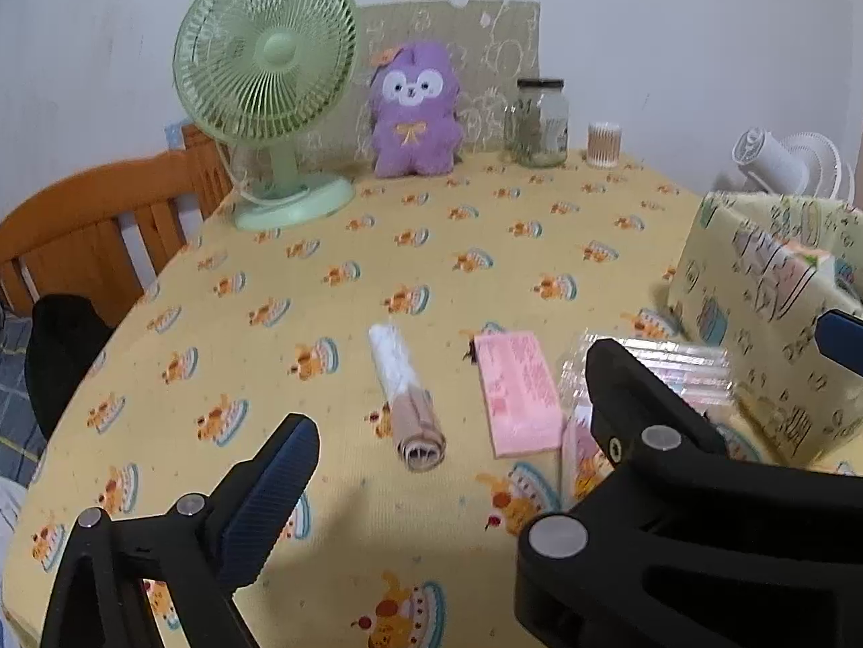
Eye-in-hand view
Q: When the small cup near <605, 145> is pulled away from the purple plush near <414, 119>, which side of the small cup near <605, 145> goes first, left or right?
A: right
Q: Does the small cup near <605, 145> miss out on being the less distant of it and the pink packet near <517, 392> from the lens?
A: yes
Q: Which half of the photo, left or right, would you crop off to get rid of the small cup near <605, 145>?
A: right
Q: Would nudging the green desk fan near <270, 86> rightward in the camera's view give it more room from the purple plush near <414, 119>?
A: no
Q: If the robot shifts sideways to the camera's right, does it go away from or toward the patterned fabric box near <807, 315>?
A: toward
